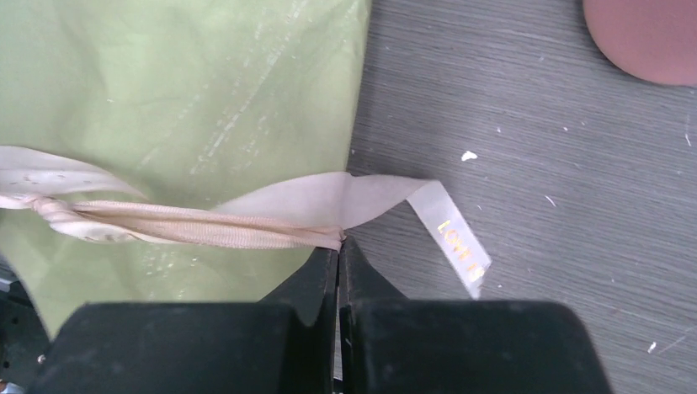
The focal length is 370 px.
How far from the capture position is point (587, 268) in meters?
0.256

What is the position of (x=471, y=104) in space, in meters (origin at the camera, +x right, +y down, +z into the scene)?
(0.087, -0.065, 0.258)

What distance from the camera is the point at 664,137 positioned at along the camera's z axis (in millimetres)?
246

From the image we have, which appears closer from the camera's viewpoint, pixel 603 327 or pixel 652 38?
pixel 652 38

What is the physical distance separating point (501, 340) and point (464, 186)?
0.242m

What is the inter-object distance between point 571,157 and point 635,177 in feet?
0.143

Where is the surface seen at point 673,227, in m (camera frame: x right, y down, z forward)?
(0.222, 0.021, 0.248)

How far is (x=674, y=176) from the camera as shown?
0.808ft

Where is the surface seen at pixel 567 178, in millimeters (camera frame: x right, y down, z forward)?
(153, -13, 254)

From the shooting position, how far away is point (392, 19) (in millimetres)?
261

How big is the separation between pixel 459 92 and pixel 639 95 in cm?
11.9

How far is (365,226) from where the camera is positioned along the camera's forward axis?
27.1 cm

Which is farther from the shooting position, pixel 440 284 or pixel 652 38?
pixel 440 284

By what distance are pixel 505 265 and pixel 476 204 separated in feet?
0.161

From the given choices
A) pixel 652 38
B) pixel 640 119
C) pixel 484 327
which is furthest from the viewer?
pixel 640 119

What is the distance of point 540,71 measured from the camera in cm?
25.2

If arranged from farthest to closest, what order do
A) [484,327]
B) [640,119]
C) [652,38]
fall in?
[640,119]
[652,38]
[484,327]

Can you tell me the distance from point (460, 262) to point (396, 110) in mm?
119

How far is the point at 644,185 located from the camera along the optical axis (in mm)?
249

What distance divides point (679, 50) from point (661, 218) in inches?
4.40

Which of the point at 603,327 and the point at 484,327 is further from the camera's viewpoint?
the point at 603,327

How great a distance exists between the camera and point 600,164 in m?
0.251

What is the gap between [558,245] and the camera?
0.844ft
